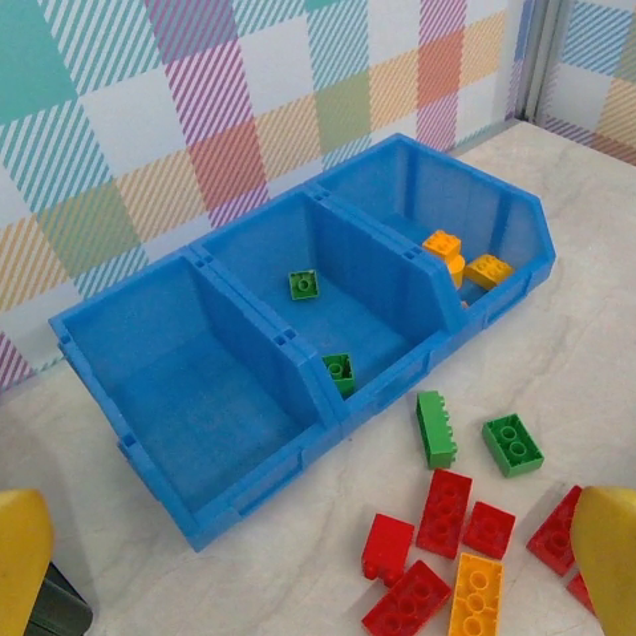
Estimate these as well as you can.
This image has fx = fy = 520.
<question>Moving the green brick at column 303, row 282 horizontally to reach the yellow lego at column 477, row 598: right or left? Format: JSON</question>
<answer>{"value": "right"}</answer>
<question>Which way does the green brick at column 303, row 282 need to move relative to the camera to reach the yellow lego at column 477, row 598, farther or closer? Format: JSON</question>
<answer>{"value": "closer"}</answer>
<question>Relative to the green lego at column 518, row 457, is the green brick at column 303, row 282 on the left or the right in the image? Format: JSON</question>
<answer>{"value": "left"}</answer>
